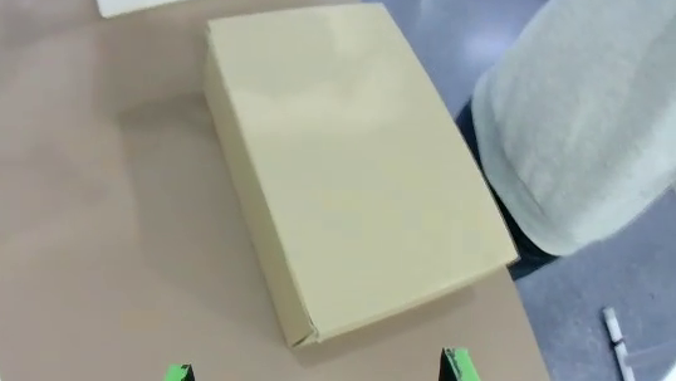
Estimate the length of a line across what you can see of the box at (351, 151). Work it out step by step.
Actual size ~ 23.5 cm
Opposite edges: (237, 191), (451, 117)
Size in pixels = sqrt((451 - 237)**2 + (191 - 117)**2) = 226 px
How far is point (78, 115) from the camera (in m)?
0.522
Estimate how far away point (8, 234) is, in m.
0.454
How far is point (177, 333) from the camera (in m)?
0.443
